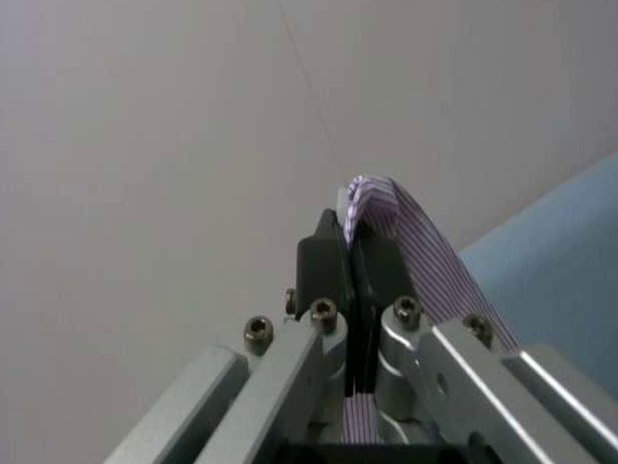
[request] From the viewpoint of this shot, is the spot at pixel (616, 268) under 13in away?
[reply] no
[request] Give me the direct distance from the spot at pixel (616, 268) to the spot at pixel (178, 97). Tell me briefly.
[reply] Around 28.3in, point to point.
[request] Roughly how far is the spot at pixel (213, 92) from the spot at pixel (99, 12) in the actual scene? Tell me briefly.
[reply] Looks like 8.0in.
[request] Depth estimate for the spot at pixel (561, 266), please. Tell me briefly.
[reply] It's roughly 19.7in from the lens.
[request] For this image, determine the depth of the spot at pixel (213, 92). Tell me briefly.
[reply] Somewhere near 21.5in.
